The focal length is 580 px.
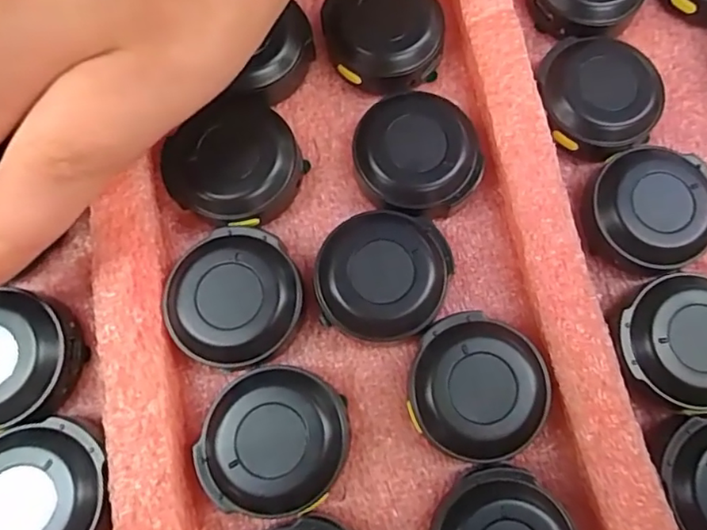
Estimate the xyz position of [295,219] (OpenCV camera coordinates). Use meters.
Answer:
(-0.014, -0.011, 0.143)

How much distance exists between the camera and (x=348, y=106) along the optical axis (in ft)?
0.48

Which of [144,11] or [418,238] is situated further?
[418,238]

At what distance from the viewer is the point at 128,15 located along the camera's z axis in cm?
10.0

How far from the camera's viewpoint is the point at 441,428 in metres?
0.12

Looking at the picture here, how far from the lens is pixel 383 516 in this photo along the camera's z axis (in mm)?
126

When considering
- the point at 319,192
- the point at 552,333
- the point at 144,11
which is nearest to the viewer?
the point at 144,11

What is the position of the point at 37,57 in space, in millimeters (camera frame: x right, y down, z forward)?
(-52, -35, 101)

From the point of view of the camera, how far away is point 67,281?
14.2 cm

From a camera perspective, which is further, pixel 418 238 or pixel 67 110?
pixel 418 238

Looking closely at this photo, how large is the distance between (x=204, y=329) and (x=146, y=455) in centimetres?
2.7

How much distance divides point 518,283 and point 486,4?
0.228ft

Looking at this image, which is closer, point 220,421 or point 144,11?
point 144,11

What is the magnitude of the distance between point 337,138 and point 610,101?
2.65 inches

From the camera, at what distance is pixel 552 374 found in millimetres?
121

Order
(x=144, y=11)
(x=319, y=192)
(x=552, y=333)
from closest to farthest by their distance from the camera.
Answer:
(x=144, y=11)
(x=552, y=333)
(x=319, y=192)

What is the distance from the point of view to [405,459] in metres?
0.13

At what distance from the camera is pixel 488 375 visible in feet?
0.39

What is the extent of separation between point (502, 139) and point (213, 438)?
3.57 inches

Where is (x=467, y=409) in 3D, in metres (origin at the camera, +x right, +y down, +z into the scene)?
(0.024, 0.030, 0.119)

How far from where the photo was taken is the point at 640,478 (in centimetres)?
11.3

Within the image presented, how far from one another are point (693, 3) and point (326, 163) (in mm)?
104

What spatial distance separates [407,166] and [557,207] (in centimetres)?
3.5
